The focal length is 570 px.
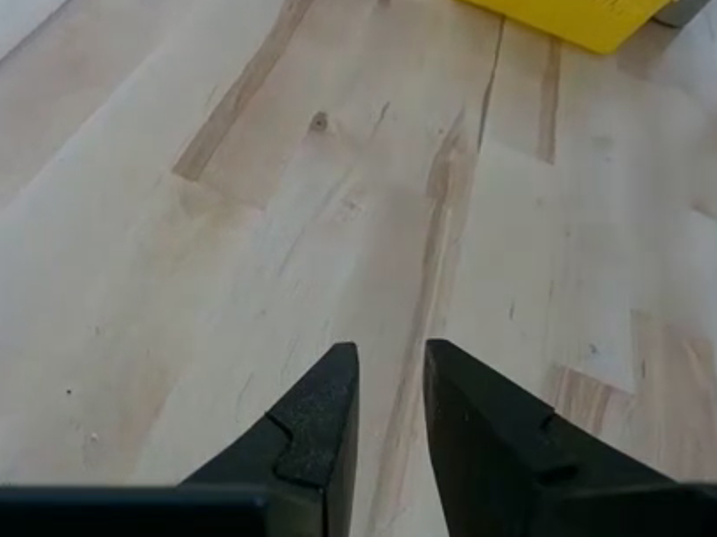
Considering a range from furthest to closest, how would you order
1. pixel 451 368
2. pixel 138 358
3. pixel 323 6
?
pixel 323 6, pixel 138 358, pixel 451 368

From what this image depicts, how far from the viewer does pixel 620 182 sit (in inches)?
13.02

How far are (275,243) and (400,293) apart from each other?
0.06m

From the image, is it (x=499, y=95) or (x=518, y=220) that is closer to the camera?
(x=518, y=220)

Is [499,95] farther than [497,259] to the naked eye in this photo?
Yes

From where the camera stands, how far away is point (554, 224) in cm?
29.2

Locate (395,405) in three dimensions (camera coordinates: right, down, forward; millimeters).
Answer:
(13, 50, 210)

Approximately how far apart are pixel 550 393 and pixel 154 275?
0.533 ft

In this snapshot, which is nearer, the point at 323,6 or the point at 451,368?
the point at 451,368

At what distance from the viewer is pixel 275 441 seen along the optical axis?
67 mm

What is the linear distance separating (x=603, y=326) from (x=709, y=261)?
0.10 meters

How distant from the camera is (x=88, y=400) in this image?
0.586ft

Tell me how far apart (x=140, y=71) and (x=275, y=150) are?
7.7 centimetres

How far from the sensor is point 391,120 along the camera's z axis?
0.990 ft

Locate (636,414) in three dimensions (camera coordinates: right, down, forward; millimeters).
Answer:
(115, 61, 240)

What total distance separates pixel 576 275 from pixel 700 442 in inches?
3.41

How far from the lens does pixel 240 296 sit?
216mm

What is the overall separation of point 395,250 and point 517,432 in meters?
0.18

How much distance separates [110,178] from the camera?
0.23 m

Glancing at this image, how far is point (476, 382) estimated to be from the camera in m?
0.09

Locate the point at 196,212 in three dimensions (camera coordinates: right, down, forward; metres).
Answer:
(-0.067, -0.023, 0.232)

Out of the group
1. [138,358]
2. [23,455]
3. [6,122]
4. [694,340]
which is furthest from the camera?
[694,340]

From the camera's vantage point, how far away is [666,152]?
0.36 meters
